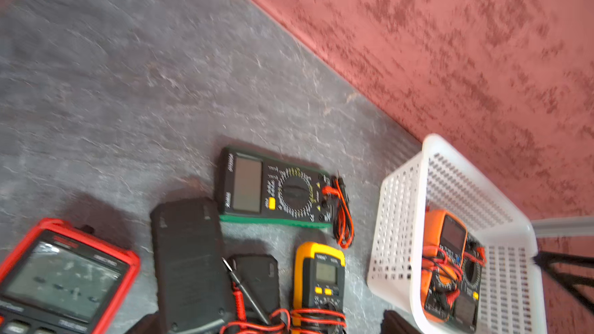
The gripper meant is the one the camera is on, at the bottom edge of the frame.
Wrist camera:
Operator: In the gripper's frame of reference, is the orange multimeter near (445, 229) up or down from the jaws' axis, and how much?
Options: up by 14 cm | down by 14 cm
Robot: down by 14 cm
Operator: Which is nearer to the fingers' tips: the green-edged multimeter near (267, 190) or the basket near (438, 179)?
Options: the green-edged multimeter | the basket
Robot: the green-edged multimeter
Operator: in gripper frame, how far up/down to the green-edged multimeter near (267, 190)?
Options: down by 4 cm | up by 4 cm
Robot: down by 4 cm
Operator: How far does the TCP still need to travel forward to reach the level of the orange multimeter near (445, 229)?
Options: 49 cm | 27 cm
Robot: 27 cm
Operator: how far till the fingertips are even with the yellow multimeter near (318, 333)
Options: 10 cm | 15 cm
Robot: 10 cm
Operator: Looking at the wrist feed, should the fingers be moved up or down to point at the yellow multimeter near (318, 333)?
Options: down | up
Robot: down
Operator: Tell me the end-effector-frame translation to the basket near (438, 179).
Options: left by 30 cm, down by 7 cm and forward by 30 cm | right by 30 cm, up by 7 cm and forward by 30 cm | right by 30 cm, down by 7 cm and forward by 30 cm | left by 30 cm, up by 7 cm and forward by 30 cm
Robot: right by 30 cm, down by 7 cm and forward by 30 cm
